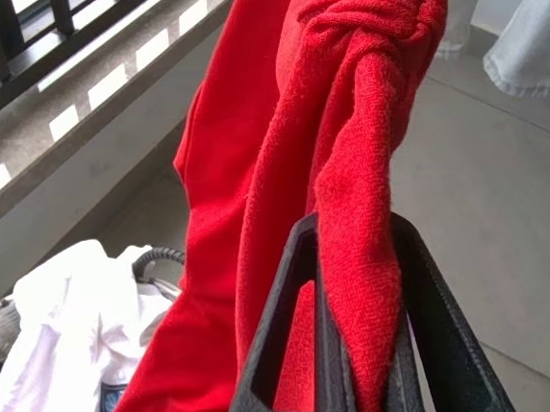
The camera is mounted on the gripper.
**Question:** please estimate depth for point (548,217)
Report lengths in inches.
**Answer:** 49.6 in or so.

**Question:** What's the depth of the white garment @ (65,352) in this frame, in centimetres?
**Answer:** About 63.8 cm from the camera.

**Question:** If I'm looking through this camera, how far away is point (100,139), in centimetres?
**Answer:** Looks like 101.1 cm.

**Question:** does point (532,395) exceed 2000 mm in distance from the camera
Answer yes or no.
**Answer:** No

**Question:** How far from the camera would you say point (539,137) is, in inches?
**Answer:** Somewhere near 55.3 in.

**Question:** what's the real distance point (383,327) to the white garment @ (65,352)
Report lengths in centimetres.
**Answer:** They're about 61.3 cm apart.

